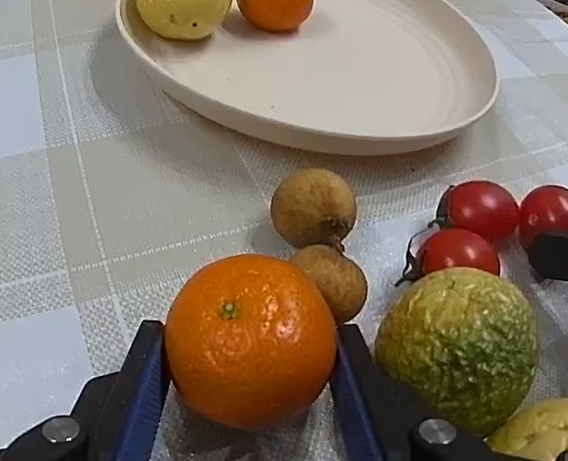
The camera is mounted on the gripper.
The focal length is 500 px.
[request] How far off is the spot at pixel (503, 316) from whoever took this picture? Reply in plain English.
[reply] That's 13.4 cm.
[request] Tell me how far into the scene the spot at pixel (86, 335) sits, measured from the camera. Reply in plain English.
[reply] It's 15.8 cm away.
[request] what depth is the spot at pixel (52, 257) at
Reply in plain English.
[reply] Approximately 17.3 cm.
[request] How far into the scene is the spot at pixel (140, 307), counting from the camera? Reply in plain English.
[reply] 16.8 cm from the camera.
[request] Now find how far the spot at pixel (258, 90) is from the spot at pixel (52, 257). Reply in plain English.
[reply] Estimated: 13.6 cm.
